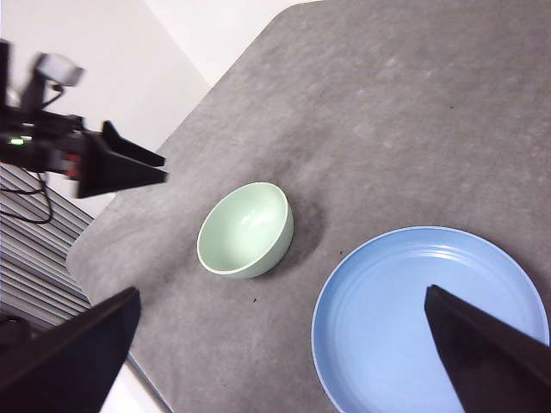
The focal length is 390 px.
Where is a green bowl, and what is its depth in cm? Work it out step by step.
Position in the image: (245, 234)
Endpoints: (210, 270), (284, 196)
Size in pixels = sqrt((284 - 210)^2 + (270 - 196)^2) = 105 px
Actual size ≈ 13.4 cm
Distance from the camera = focal length * actual size / size in pixels = 390 * 13.4 / 105 = 49.8 cm
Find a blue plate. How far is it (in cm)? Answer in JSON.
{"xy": [375, 357], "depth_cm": 36.3}
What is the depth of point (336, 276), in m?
0.40
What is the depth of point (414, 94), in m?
0.55
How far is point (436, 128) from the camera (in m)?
0.49
